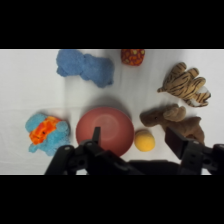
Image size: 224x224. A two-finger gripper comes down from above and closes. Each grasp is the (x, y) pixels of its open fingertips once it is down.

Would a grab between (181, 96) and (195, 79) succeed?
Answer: No

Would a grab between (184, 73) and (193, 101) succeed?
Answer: No

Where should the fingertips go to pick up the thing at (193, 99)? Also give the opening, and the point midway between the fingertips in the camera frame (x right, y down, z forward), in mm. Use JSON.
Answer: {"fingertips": [[179, 101], [200, 74]], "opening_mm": 89, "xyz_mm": [220, -71, 345]}

